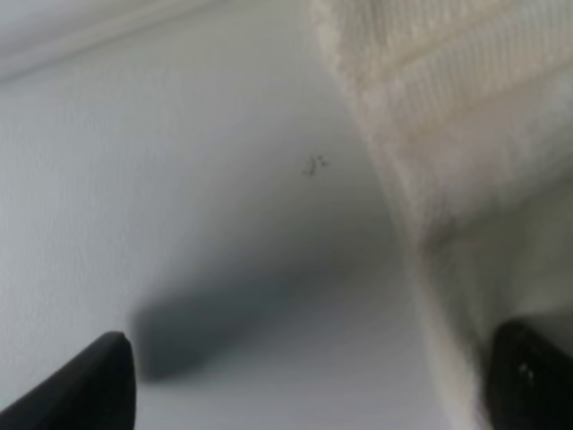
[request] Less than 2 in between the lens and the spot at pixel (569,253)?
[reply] Nope
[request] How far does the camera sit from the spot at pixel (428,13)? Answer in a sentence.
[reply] I'd estimate 3.7 in.
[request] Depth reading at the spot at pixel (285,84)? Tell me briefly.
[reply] About 3.9 in from the camera.
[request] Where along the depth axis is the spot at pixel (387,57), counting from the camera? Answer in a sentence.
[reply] That's 3.8 in.
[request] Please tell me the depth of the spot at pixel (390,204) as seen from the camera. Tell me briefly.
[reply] Depth: 4.2 in.
